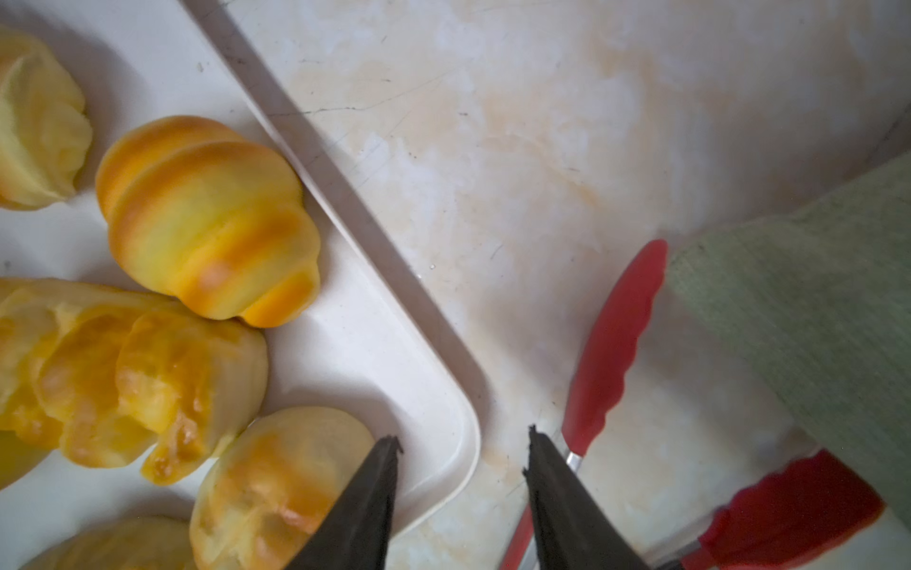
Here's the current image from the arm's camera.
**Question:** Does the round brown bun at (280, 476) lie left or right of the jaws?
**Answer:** Left.

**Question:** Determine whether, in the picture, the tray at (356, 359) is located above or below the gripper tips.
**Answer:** Above.

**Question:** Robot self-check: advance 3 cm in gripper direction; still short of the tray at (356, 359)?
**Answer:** Yes.

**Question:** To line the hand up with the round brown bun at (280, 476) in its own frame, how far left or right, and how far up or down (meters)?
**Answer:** Left by 0.07 m; down by 0.04 m.

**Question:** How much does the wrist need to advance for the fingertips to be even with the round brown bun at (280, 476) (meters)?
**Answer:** 0.02 m.

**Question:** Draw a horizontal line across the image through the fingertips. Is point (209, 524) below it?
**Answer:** Yes.

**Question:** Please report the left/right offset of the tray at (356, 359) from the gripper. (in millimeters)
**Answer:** Left by 53 mm.

